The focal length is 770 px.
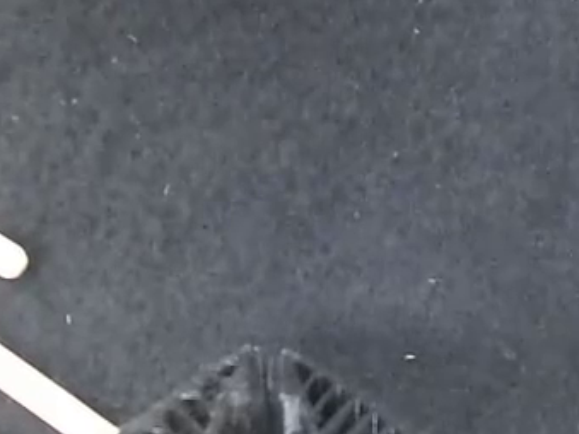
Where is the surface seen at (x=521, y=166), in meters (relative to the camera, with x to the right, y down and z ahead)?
(0.048, -0.011, 0.158)

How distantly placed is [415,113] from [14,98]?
77 mm

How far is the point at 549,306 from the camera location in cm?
15.4

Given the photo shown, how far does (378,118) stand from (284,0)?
0.030 metres

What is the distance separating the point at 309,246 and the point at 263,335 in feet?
0.065

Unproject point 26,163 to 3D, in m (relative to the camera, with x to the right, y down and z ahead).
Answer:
(-0.049, -0.010, 0.152)

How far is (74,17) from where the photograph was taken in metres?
0.157

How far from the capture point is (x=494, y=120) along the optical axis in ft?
0.523

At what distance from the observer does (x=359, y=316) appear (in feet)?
0.496

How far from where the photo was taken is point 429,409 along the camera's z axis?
14.9 cm

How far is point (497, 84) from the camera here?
0.161m

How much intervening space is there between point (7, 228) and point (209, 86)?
46 millimetres

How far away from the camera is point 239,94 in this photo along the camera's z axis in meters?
0.157

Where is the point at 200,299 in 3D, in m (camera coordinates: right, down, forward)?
(-0.017, 0.016, 0.150)

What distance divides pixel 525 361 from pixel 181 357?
6.9 cm

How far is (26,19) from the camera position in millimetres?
156

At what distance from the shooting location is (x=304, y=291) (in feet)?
0.496
